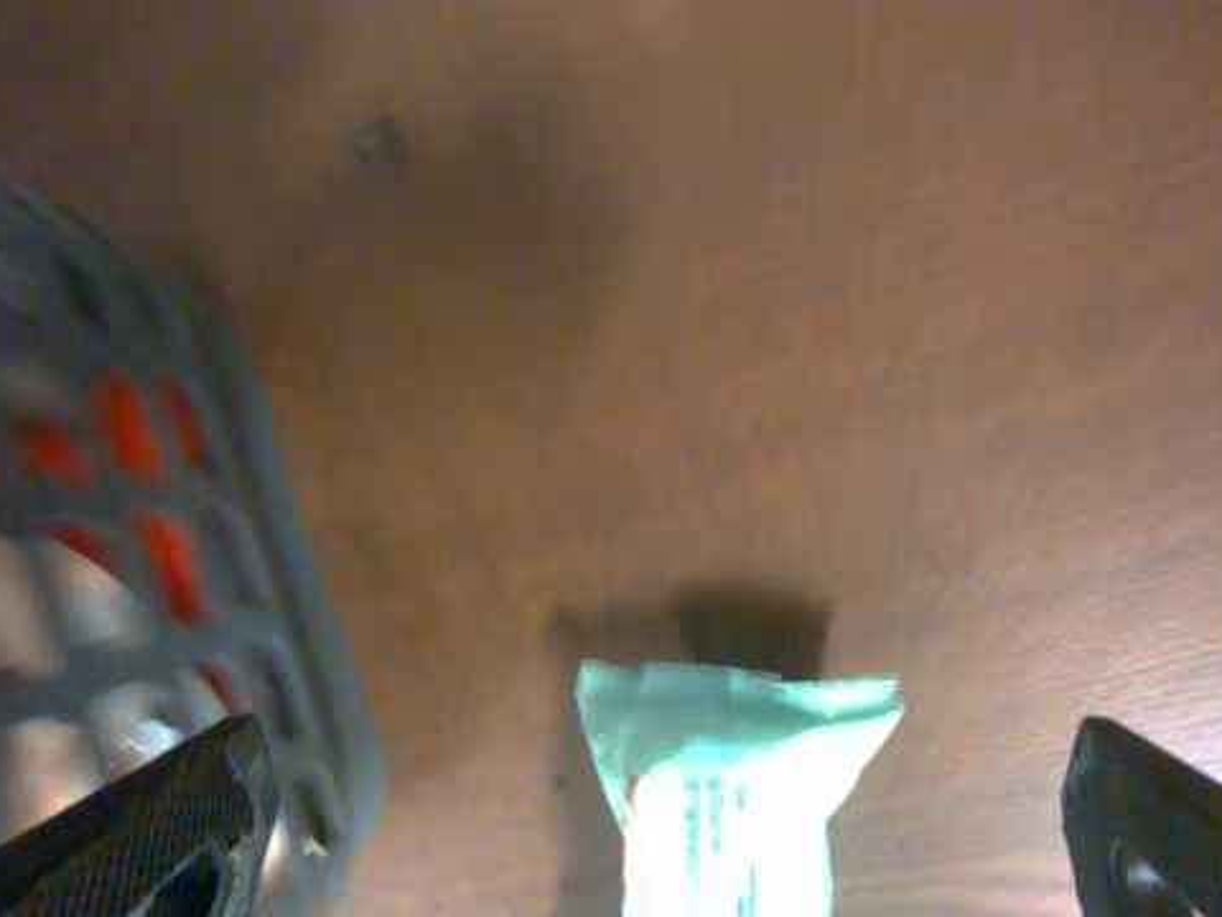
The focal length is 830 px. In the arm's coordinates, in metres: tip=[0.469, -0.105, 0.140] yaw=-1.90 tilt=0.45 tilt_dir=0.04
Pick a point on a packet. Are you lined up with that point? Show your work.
Packet: at (734, 750)
Spot straight below the gripper: (763, 574)
Offset right in the picture ≈ -0.004 m
Offset up in the picture ≈ -0.036 m
Picture right, in the arm's axes = (cos(yaw), sin(yaw)) = (cos(-1.90), sin(-1.90)) = (-0.323, -0.946)
Picture up, in the arm's axes = (-sin(yaw), cos(yaw)) = (0.946, -0.323)
Move = offset right · picture right + offset up · picture up = -0.004 · (-0.323, -0.946) + (-0.036) · (0.946, -0.323) = (-0.033, 0.015) m
Target = tip + move = (0.469, -0.105) + (-0.033, 0.015) = (0.436, -0.090) m
Length of the move = √((-0.033)² + 0.015²) = 0.036 m
Lined up (within 0.02 m)? 0.036 ≥ 0.02, so no
